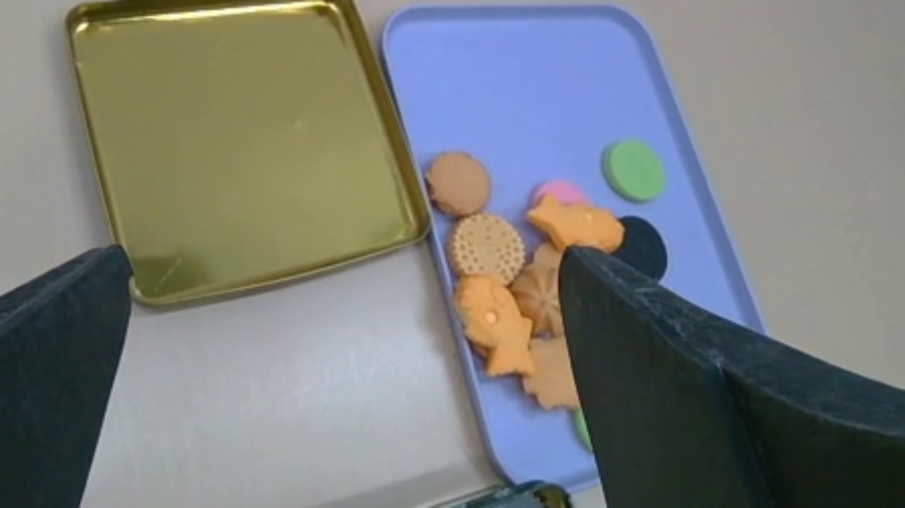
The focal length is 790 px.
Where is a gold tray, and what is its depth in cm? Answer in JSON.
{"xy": [254, 164], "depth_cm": 44.3}
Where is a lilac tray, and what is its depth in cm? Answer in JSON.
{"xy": [527, 87], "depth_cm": 53.3}
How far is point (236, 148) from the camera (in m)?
0.443
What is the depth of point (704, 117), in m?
0.584
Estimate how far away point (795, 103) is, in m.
0.627
